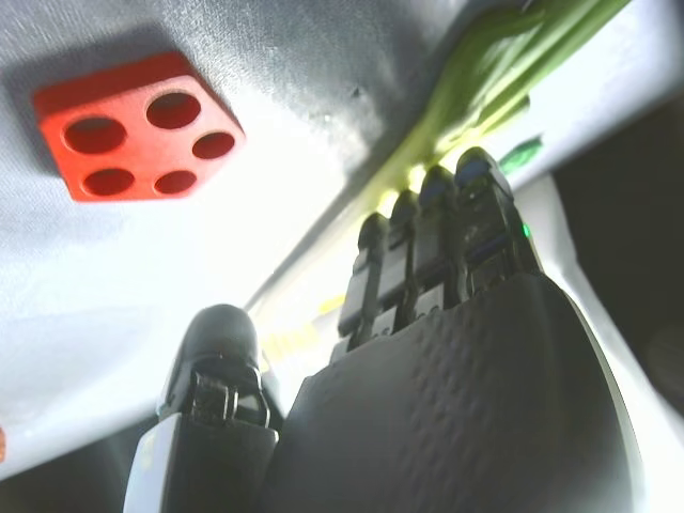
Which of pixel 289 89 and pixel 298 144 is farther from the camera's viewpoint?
pixel 298 144

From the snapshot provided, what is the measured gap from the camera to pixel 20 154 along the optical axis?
0.292 feet

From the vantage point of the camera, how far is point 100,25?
0.072 meters

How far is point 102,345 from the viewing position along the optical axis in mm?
242

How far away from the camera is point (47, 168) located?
9.7cm

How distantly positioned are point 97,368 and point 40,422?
150mm

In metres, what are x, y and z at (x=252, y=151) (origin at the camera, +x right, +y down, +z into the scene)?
(-0.044, -0.047, 0.136)

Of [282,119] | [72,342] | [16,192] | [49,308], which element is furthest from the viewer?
[72,342]

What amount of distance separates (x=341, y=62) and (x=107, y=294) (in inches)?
6.40

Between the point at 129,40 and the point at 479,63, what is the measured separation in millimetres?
110

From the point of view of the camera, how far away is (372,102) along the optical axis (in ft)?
0.478

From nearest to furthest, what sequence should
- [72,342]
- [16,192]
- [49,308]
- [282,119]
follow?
[16,192] < [282,119] < [49,308] < [72,342]

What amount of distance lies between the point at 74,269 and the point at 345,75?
5.36 inches

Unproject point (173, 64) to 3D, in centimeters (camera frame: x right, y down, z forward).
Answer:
(-4.7, -5.1, 8.5)

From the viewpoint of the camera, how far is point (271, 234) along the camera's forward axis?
0.217 metres

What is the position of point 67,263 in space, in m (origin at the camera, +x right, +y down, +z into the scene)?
(-0.120, -0.004, 0.140)

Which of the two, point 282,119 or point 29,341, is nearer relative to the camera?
point 282,119

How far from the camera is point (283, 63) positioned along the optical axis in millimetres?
106

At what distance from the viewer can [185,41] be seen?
85 millimetres

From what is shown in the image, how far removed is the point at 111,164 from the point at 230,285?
0.173 metres

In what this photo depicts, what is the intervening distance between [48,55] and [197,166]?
1.84 inches

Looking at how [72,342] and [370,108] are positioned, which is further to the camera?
[72,342]

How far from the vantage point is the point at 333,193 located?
20.9cm
